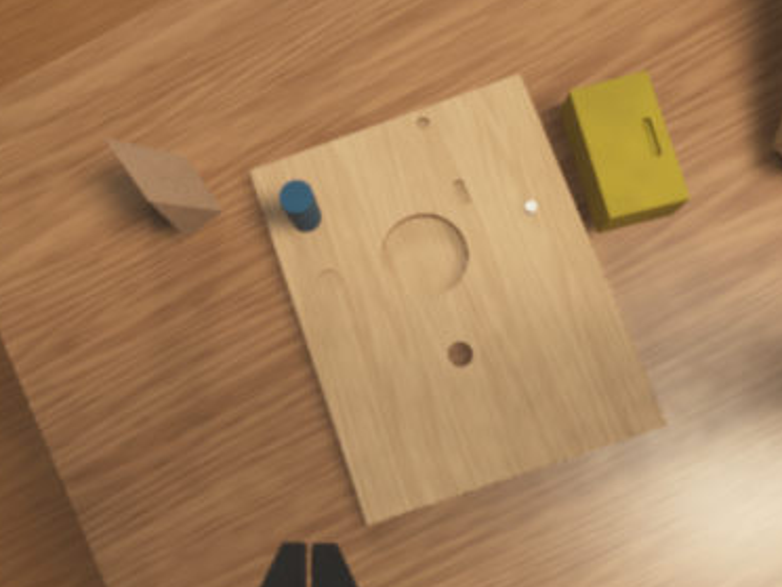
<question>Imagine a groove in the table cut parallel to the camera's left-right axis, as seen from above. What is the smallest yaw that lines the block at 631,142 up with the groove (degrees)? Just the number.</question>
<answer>76</answer>
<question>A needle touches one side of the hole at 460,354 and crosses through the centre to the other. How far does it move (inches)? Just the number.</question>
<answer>0.5</answer>
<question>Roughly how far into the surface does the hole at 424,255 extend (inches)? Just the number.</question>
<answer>0.3</answer>
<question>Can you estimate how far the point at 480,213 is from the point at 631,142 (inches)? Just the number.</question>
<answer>3.5</answer>
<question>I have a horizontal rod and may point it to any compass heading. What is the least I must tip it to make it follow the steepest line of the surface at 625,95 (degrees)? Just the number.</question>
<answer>0</answer>
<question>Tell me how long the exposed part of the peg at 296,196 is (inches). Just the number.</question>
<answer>1.7</answer>
